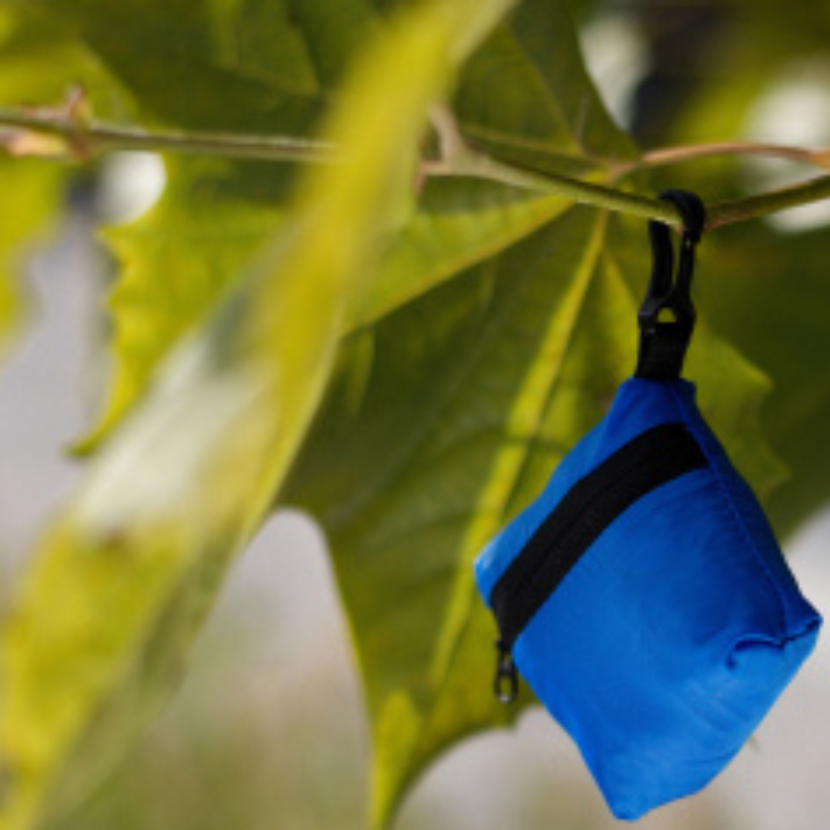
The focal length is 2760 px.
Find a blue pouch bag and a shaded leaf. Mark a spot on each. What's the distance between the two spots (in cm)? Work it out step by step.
Blue pouch bag: at (646, 579), depth ≈ 57.4 cm
Shaded leaf: at (187, 481), depth ≈ 42.7 cm
Offset across the image ≈ 7.3 cm
Depth offset = 57.4 - 42.7 = 14.7 cm
Straight-line distance = sqrt(offset across the image^2 + depth offset^2) = sqrt(7.3^2 + 14.7^2) = 16.4 cm
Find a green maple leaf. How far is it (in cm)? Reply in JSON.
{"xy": [264, 47], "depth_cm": 67.8}
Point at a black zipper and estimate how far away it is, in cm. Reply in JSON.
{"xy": [583, 530], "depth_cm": 58.6}
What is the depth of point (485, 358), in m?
0.714
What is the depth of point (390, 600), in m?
0.736
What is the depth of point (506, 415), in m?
0.714
